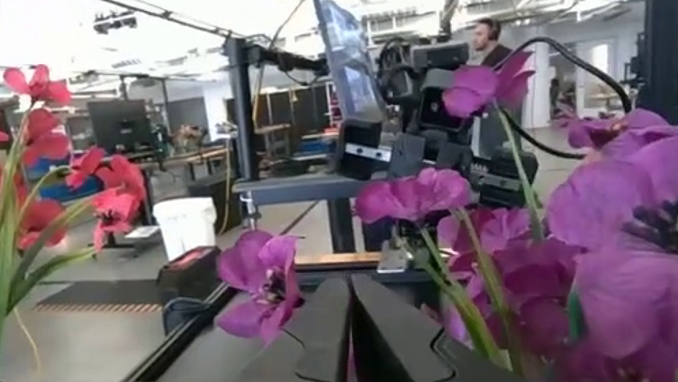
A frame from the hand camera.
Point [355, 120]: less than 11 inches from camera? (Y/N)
N
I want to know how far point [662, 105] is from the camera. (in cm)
67.6 centimetres
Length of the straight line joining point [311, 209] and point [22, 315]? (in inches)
111.7 inches
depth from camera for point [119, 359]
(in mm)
2231 millimetres
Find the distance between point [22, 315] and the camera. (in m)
2.956 metres
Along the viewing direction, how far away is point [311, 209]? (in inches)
192.3 inches
